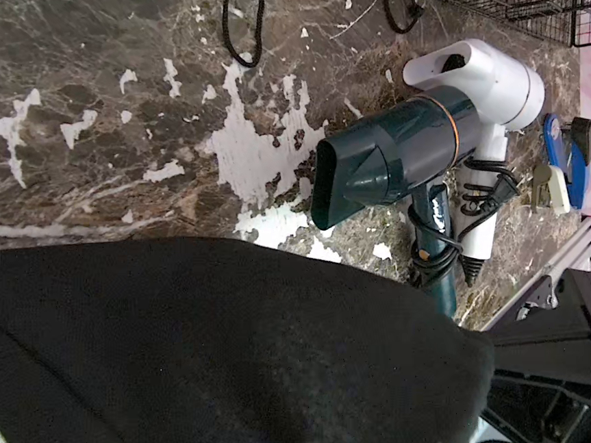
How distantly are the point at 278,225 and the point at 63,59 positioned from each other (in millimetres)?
156

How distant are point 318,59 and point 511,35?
31.7 centimetres

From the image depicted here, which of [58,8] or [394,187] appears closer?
[58,8]

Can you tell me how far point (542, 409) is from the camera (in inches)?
8.12

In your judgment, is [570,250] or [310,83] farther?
[570,250]

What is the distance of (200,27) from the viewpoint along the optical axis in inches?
11.23

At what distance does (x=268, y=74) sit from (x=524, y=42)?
397 mm

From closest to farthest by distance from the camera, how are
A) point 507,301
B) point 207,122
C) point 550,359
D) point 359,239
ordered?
point 550,359, point 207,122, point 359,239, point 507,301

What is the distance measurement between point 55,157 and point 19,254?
4.8 cm

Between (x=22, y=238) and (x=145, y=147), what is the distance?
0.07 m

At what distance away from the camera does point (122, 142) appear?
0.880ft

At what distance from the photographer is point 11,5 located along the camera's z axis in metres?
0.23

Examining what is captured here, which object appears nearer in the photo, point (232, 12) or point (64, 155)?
point (64, 155)

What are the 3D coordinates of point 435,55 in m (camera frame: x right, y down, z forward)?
(0.120, -0.133, 0.373)

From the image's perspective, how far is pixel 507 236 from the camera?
1.839 feet

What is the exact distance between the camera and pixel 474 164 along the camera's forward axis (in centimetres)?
44.7

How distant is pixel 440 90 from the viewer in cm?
36.7

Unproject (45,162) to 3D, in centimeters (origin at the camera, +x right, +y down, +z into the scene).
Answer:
(-11.8, -2.8, 24.9)

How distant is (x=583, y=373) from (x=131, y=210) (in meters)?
0.24

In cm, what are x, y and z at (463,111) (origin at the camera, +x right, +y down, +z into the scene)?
(13.9, -8.5, 35.8)

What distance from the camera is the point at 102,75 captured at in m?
0.26

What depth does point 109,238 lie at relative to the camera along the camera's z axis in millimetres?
270

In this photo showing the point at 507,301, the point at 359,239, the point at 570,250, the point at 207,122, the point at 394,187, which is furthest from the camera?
the point at 570,250
